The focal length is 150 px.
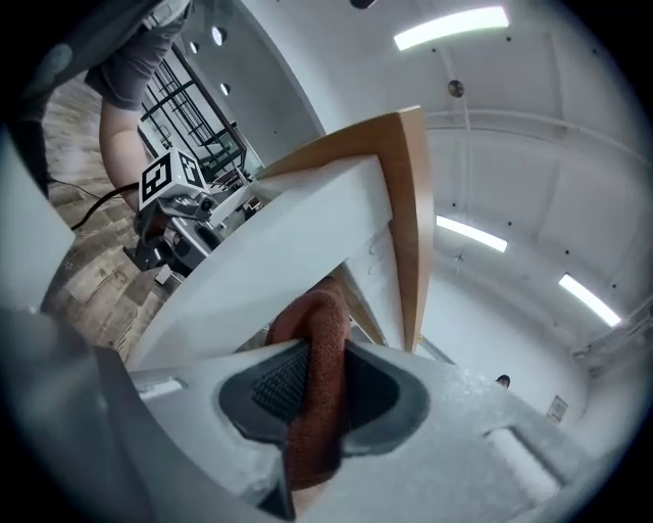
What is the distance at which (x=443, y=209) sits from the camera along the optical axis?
8.153 feet

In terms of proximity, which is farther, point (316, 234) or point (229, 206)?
point (229, 206)

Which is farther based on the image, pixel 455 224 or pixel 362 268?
pixel 455 224

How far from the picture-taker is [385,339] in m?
0.26

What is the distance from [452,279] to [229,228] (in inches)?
174.06

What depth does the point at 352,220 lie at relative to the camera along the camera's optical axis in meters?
0.10

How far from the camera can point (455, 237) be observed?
2498 millimetres

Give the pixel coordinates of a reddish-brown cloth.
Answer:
(318,379)

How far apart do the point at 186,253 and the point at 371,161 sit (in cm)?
20.9

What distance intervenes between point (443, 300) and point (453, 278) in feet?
1.91

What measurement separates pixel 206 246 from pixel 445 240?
3712 millimetres

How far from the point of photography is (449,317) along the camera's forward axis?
2.37m

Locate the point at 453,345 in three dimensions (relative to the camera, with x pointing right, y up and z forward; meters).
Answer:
(2.163, -1.427, 2.049)

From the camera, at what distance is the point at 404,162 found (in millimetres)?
75

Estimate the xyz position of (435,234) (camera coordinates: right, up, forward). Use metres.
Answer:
(2.307, 0.636, 2.931)

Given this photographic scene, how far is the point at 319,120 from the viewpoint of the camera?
5.578 feet

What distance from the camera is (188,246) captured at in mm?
141
